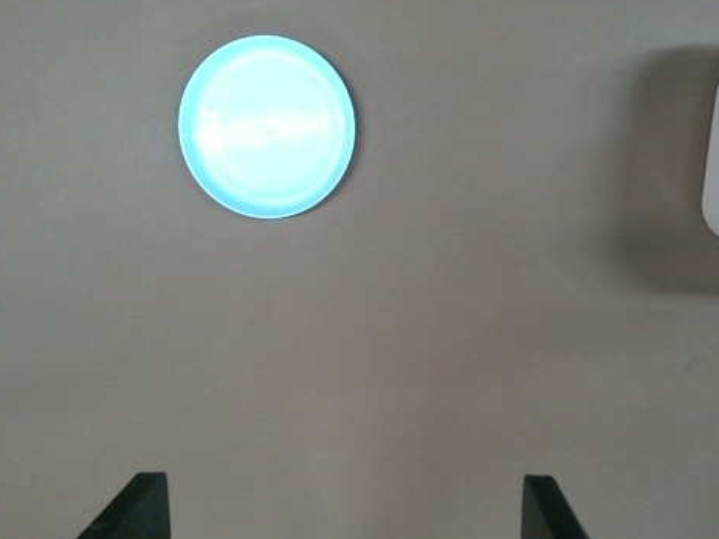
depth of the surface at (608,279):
646 millimetres
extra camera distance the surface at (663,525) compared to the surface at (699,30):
92 millimetres
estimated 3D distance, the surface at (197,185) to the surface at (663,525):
669 millimetres
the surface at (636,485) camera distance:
682 millimetres
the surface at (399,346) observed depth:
676 millimetres
